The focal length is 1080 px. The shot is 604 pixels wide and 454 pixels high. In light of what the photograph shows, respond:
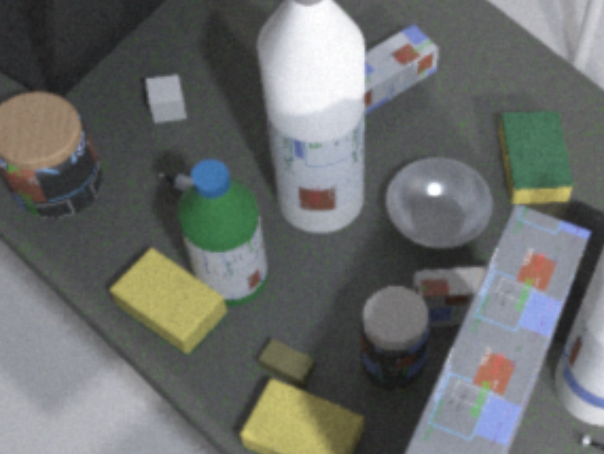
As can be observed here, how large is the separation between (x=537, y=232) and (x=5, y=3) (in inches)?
29.10

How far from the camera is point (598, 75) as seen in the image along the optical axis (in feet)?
6.654

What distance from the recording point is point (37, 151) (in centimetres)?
105.2

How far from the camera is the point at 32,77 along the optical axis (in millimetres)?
1206

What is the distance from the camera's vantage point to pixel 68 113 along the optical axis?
3.522 feet

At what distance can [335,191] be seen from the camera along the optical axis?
1.049m

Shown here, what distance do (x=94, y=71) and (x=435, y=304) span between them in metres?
0.466

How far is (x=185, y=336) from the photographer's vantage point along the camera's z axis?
1.014 meters

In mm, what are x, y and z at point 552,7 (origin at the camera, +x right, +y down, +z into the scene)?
(494, -438, 2119)

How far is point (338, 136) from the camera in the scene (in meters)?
0.976

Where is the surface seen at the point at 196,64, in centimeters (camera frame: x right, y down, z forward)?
(-10.9, -17.4, 122.4)

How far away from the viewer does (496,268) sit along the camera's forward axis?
2.398 ft
